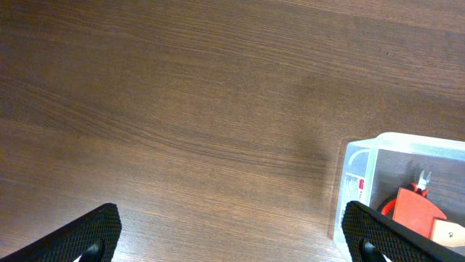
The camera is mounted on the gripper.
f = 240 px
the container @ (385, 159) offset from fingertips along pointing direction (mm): 239
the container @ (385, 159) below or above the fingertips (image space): above
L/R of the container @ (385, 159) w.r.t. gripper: right
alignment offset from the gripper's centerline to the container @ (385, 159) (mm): right by 238, down by 128
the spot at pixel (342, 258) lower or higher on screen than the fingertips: lower
